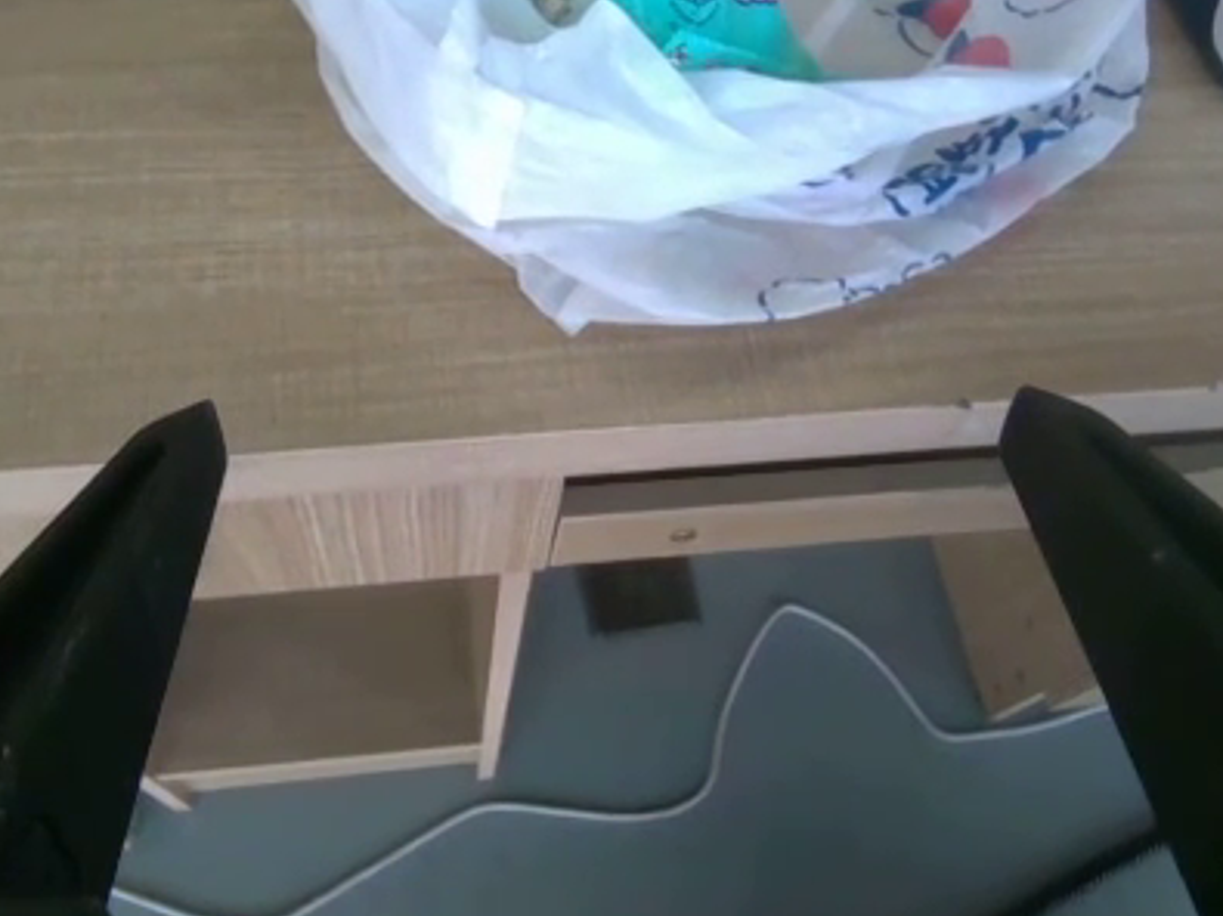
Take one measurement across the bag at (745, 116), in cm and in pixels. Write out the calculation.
Real size ≈ 27.1 cm
Opposite edges: (342, 116), (1134, 116)
Apparent size = 1134 - 342 = 792 px
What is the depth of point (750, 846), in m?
0.916
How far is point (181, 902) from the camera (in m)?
0.841
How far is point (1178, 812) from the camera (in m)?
0.094
